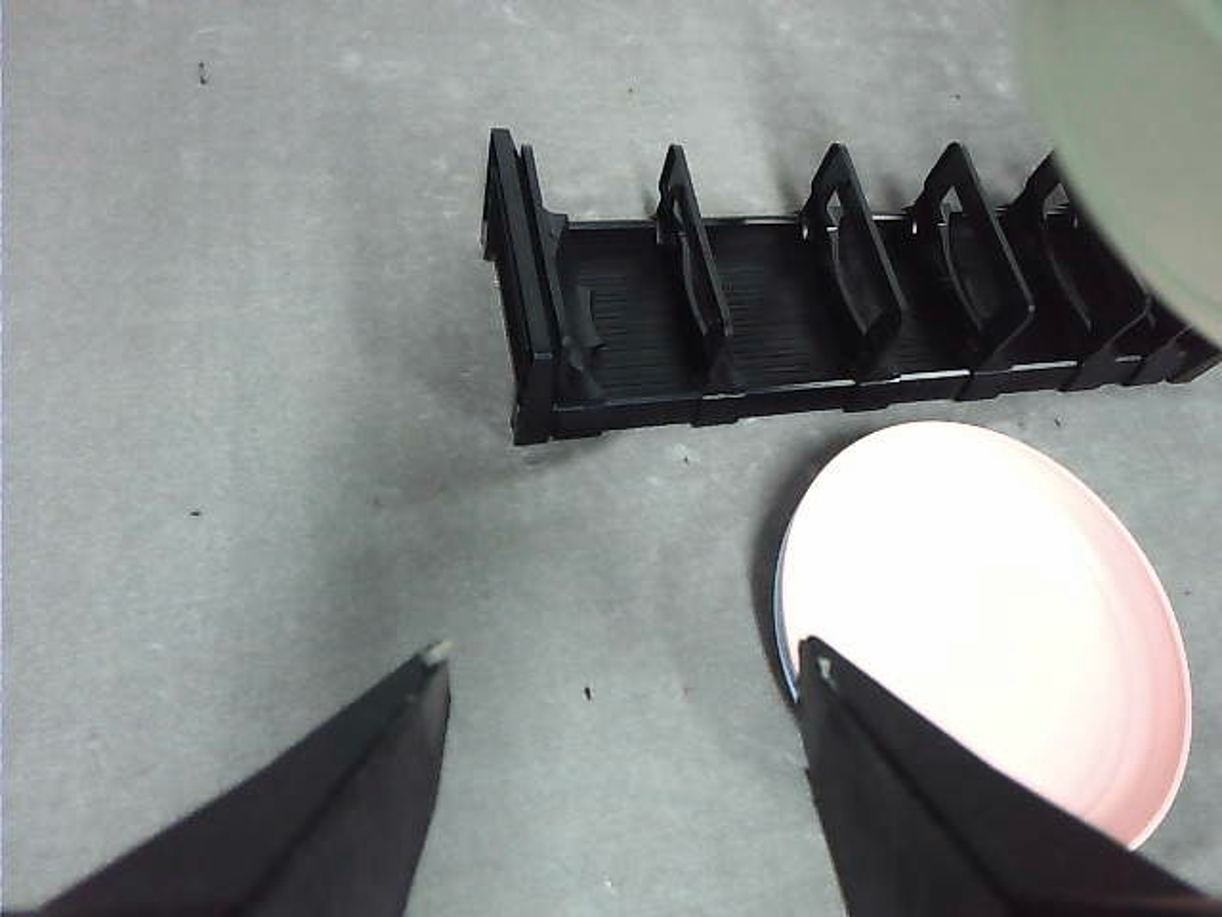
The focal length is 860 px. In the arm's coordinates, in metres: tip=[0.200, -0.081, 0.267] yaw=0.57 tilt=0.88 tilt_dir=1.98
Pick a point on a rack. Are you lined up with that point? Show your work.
Rack: at (804, 306)
Going straight down, the gripper lands at: (508, 847)
Gap right in the image ~ 0.138 m
Gap up in the image ~ 0.263 m
Image right, in the arm's axes = (cos(yaw), sin(yaw)) = (cos(0.57), sin(0.57)) = (0.842, 0.540)
Image up, in the arm's axes = (-sin(yaw), cos(yaw)) = (-0.540, 0.842)
Move = gap right * image right + gap up * image up = 0.138 * (0.842, 0.540) + 0.263 * (-0.540, 0.842) = (-0.026, 0.296) m
New position = tip + move = (0.200, -0.081) + (-0.026, 0.296) = (0.174, 0.215) m
Distance to move = sqrt((-0.026)**2 + 0.296**2) = 0.297 m
Lined up (within 0.02 m)? 0.297 >= 0.02, so no
